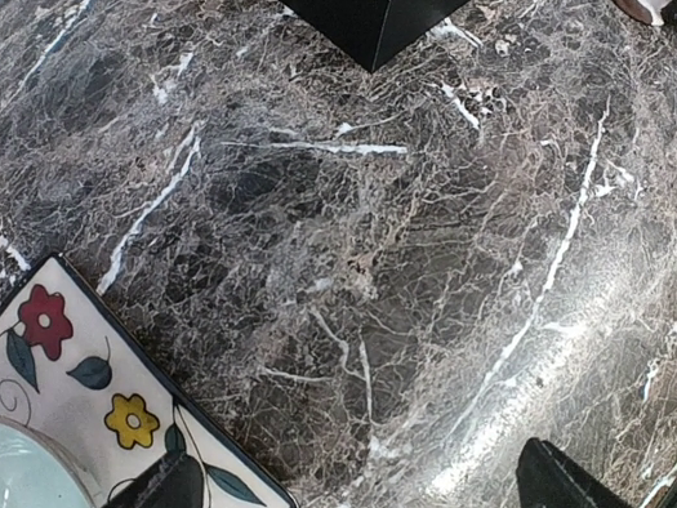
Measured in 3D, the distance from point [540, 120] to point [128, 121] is 29 cm.
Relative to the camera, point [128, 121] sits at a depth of 27 cm.
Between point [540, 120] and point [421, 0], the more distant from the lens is point [540, 120].
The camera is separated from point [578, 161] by 28 cm.
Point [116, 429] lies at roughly 22 cm from the camera.
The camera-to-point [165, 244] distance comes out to 25 cm.
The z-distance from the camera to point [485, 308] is 26 cm.
